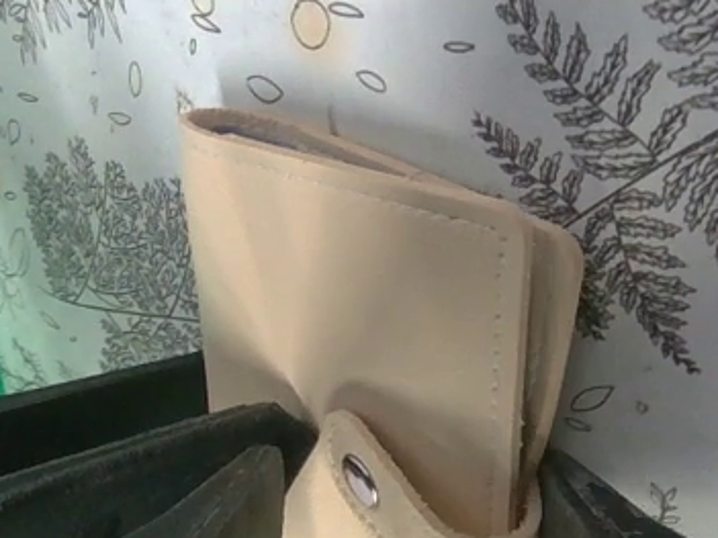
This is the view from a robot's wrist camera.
What's the camera depth reading for pixel (710, 136)?
approx. 10.8 cm

is pixel (657, 154) nearer to camera compared to pixel (287, 275)
Write 1 for yes and 0 for no.
1

I need to know if pixel (471, 29) is closer than 20 cm to the camera. Write 1 for yes and 0 for no.
1

Can you tell how far pixel (389, 123) is from the camera?
approx. 14.3 cm

